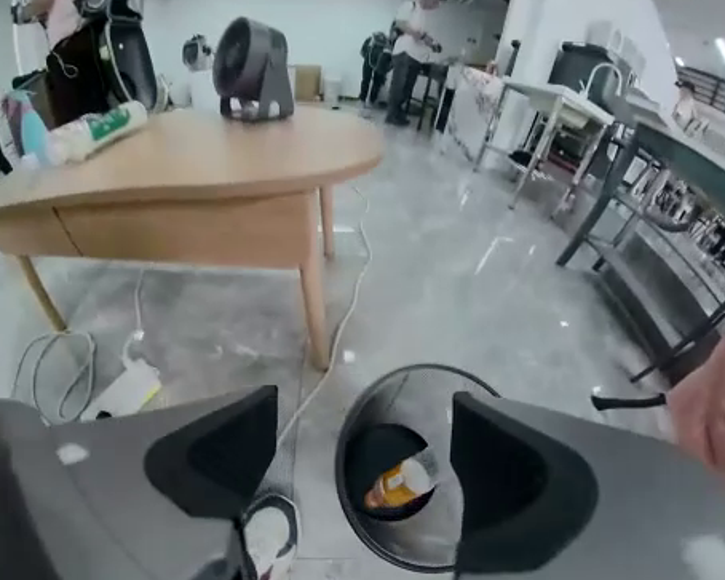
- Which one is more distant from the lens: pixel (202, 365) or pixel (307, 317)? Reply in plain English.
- Comparing pixel (307, 317) and pixel (202, 365), the more distant object is pixel (202, 365).
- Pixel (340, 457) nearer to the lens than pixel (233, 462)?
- Nope
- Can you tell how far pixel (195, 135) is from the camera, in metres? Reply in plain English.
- The camera is separated from pixel (195, 135) by 0.296 m.
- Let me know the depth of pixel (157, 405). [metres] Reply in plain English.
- The camera sees pixel (157, 405) at a depth of 0.421 m.
